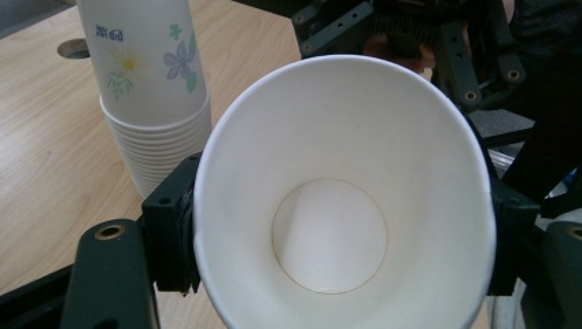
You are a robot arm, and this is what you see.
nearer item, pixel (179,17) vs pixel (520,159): pixel (179,17)
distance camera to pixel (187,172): 8.2 centimetres
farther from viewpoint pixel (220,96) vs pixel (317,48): pixel (220,96)
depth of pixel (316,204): 12.8 centimetres
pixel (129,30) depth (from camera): 15.0 centimetres
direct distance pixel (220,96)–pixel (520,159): 34.5 centimetres
